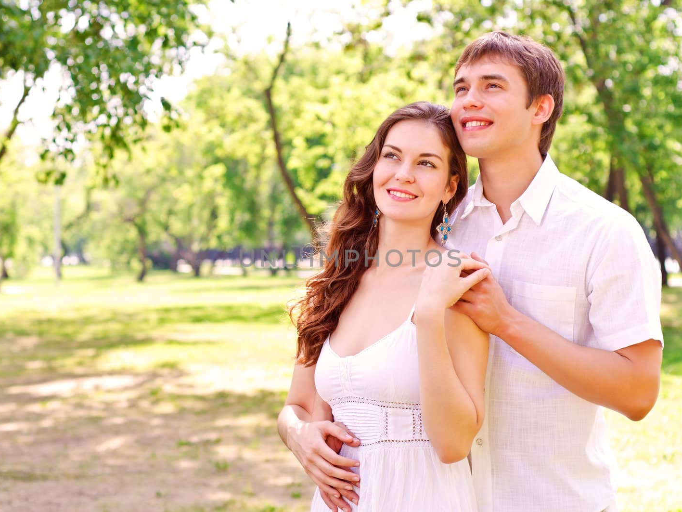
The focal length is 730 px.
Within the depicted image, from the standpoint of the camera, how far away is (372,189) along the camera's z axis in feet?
9.77

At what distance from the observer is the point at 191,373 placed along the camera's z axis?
12.9 metres

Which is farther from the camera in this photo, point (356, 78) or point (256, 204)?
point (256, 204)

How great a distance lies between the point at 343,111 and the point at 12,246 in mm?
27731

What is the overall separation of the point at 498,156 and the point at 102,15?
364 inches

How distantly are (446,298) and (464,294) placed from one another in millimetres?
97

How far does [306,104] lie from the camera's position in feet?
68.1

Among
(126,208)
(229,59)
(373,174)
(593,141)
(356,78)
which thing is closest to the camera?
(373,174)

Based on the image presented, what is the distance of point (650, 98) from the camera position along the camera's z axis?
1450 centimetres

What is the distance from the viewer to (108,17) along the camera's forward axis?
410 inches

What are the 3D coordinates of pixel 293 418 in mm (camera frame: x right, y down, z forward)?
(-181, 620, 2775)

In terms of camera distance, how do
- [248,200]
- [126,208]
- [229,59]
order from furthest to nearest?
1. [126,208]
2. [248,200]
3. [229,59]

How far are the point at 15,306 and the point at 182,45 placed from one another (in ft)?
69.6

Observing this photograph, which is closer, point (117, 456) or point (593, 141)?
point (117, 456)

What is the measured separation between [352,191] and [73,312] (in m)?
23.9

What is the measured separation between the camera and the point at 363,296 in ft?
9.37

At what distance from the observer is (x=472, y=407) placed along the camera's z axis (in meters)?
2.21

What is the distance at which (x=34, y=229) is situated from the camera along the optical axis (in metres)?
47.5

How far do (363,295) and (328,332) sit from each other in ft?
0.64

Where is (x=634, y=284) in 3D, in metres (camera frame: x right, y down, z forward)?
(0.90, 0.09, 2.23)

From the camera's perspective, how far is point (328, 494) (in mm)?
2606

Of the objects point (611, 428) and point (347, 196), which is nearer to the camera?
point (347, 196)

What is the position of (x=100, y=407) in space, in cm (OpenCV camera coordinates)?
(-336, 212, 1020)
